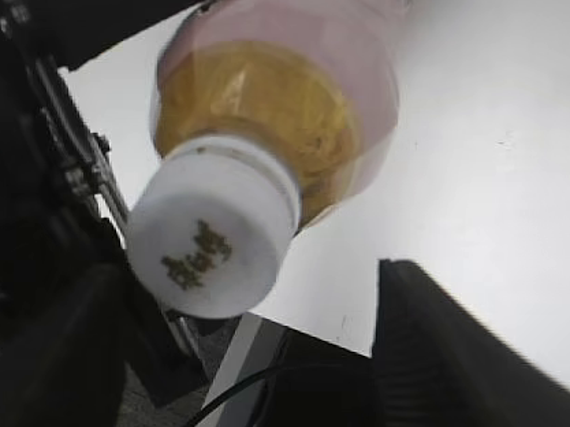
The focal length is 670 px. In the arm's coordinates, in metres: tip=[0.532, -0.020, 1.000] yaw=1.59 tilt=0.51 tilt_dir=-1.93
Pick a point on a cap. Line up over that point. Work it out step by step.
Cap: pixel (212, 244)
Going straight down, the gripper lands at: (250, 310)
Error right in the picture: about -0.004 m
Error up in the picture: about 0.014 m
Picture right, in the arm's axes = (cos(yaw), sin(yaw)) = (cos(1.59), sin(1.59)) = (-0.019, 1.000)
Picture up, in the arm's axes = (-sin(yaw), cos(yaw)) = (-1.000, -0.019)
Move = error right * picture right + error up * picture up = -0.004 * (-0.019, 1.000) + 0.014 * (-1.000, -0.019) = (-0.014, -0.004) m
New position = tip + move = (0.532, -0.020) + (-0.014, -0.004) = (0.518, -0.024) m
Length of the move = sqrt((-0.014)^2 + (-0.004)^2) = 0.015 m
Lined up before moving (within 0.02 m)? 0.015 < 0.02, so yes
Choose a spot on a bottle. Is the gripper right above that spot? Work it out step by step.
Bottle: pixel (290, 71)
Going straight down, the gripper lands at: (250, 310)
Error right in the picture: about -0.004 m
Error up in the picture: about 0.040 m
Picture right, in the arm's axes = (cos(yaw), sin(yaw)) = (cos(1.59), sin(1.59)) = (-0.019, 1.000)
Picture up, in the arm's axes = (-sin(yaw), cos(yaw)) = (-1.000, -0.019)
Move = error right * picture right + error up * picture up = -0.004 * (-0.019, 1.000) + 0.040 * (-1.000, -0.019) = (-0.040, -0.005) m
New position = tip + move = (0.532, -0.020) + (-0.040, -0.005) = (0.492, -0.025) m
Length of the move = sqrt((-0.040)^2 + (-0.005)^2) = 0.040 m
Lined up (within 0.02 m)? 0.040 >= 0.02, so no
